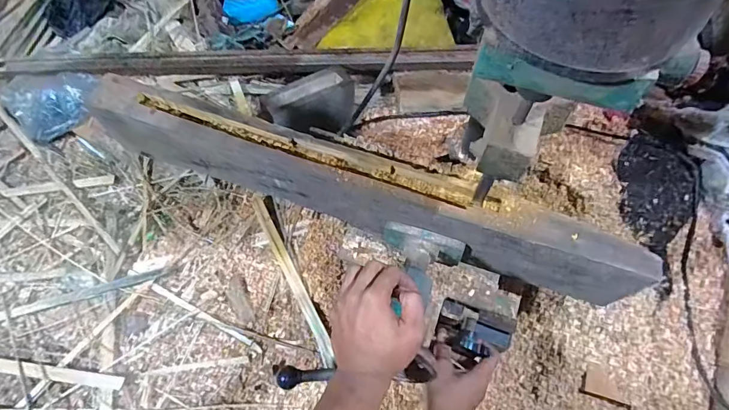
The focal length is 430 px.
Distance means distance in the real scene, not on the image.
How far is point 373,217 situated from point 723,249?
2.065 ft

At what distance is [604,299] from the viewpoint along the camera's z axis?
1.797ft

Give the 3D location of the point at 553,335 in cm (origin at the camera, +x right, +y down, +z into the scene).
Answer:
(29.1, 20.2, 67.1)

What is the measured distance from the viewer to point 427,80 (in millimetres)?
879

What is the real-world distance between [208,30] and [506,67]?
3.066ft

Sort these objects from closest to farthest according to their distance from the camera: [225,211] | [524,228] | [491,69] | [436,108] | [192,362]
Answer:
[491,69]
[524,228]
[192,362]
[225,211]
[436,108]

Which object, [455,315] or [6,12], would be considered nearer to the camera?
[455,315]

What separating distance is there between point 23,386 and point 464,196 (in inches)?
30.26

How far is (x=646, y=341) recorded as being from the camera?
640 mm

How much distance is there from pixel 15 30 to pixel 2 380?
0.781m

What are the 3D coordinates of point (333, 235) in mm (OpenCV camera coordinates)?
(-53, 51, 732)

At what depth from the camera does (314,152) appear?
0.560 m

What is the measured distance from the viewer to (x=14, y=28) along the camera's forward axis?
1026 millimetres

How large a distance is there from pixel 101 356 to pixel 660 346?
2.955ft

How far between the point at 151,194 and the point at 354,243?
464 mm

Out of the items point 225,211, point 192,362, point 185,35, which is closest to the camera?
point 192,362

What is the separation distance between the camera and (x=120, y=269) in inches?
30.54

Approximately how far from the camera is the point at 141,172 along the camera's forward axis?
85.5 centimetres

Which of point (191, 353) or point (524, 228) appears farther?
point (191, 353)

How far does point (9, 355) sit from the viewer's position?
2.416 ft

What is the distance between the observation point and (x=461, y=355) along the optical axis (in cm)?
59.6

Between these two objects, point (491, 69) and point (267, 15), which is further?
point (267, 15)

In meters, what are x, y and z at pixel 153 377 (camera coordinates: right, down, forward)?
(-0.350, 0.286, 0.722)
